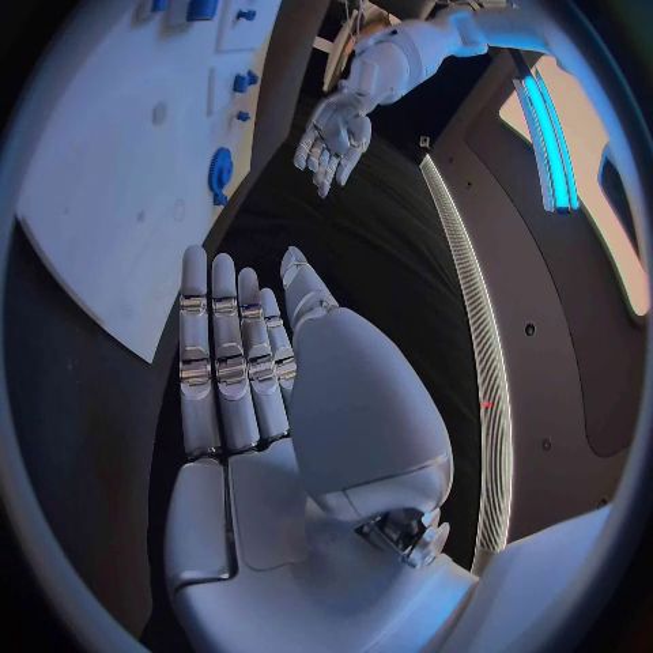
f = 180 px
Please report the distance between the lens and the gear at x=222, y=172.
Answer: 26.7 cm.
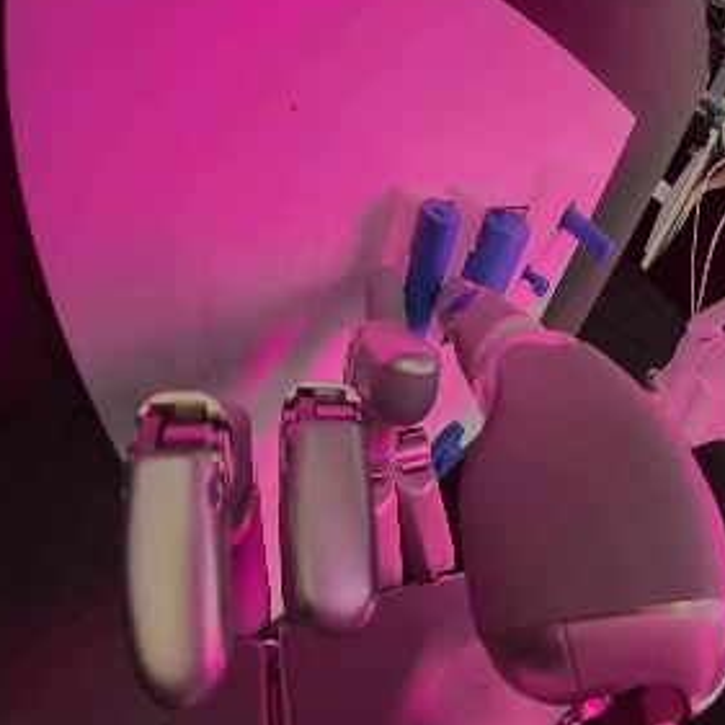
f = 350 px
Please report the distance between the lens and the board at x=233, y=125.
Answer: 7.9 cm.
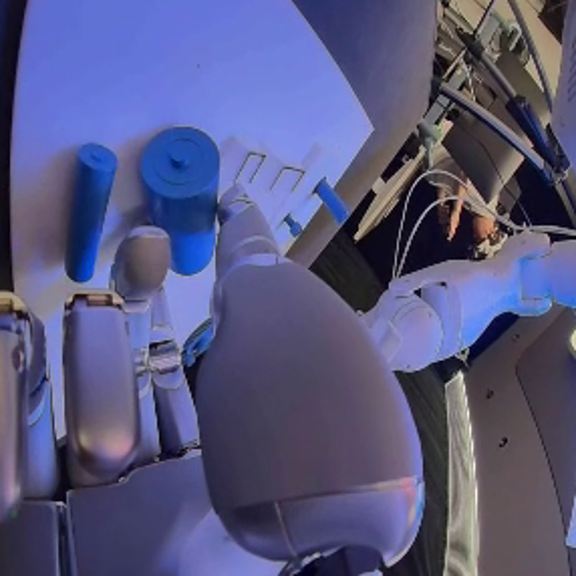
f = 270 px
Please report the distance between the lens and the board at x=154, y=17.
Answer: 6.4 cm.
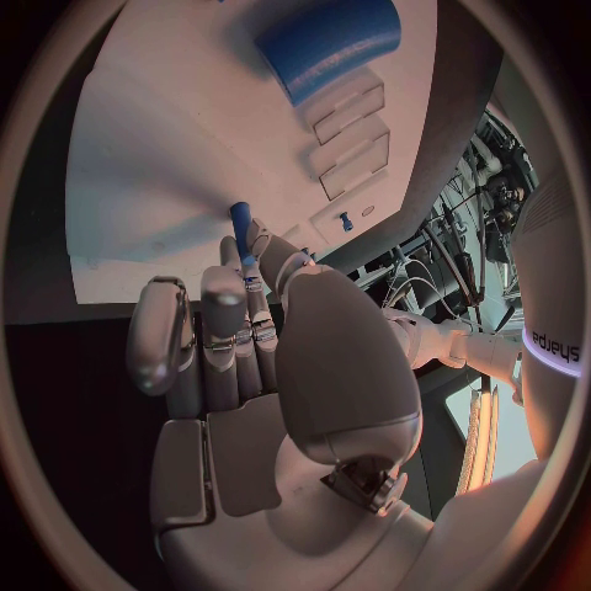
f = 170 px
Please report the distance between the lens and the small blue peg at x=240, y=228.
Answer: 11.9 cm.
